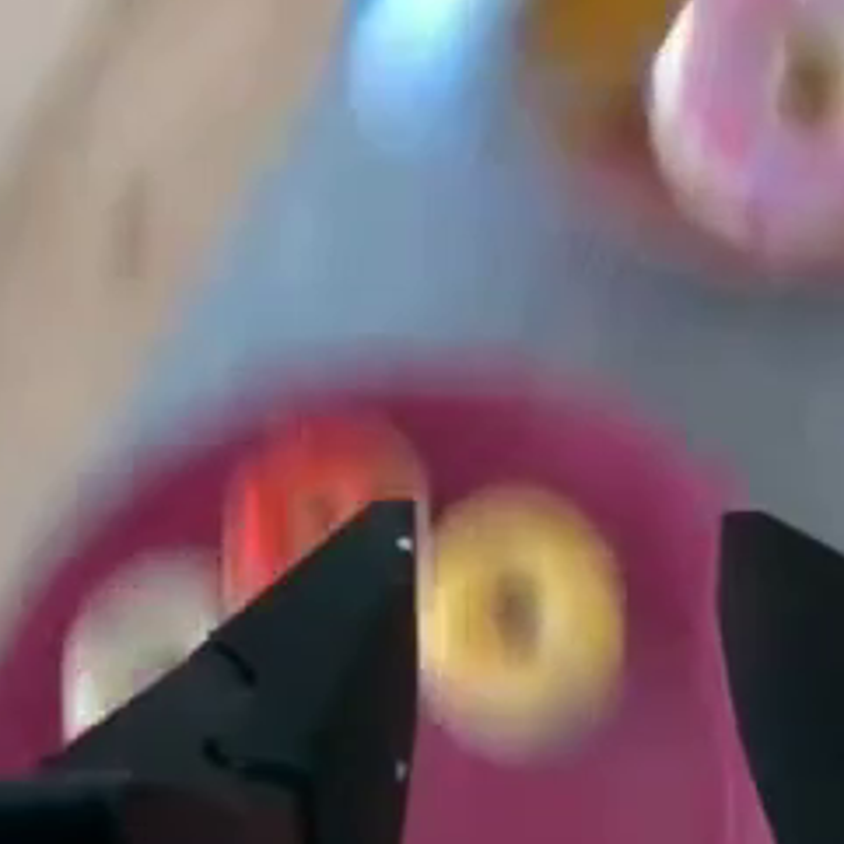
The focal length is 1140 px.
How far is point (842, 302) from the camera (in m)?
0.372
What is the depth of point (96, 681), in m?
0.286
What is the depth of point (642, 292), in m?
0.372
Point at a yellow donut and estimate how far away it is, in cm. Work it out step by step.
Location: (520, 576)
Edge pixels: (521, 488), (521, 754)
Size in pixels = 754 − 488 = 266 px
Physical size ≈ 7.1 cm
Distance from the camera = focal length × physical size / size in pixels = 1140 × 7.1 / 266 = 30.4 cm
